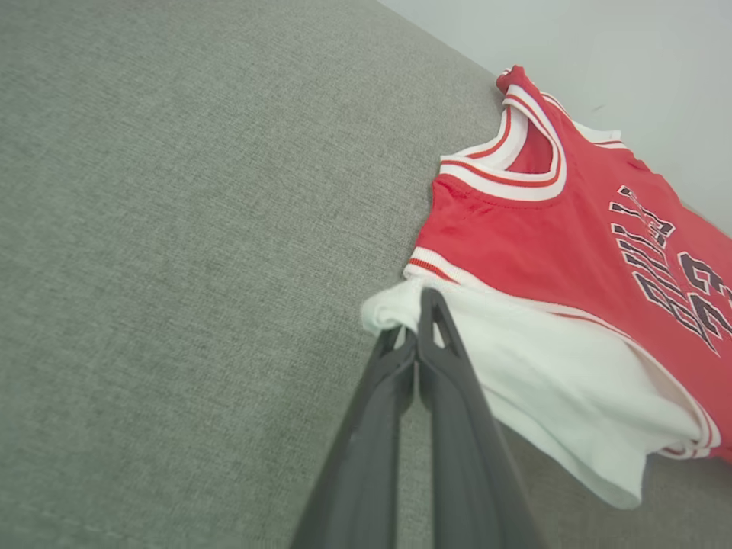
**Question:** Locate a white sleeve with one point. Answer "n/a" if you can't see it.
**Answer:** <534, 373>

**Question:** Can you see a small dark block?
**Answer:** No

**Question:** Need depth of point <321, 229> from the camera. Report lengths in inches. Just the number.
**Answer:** 7.0

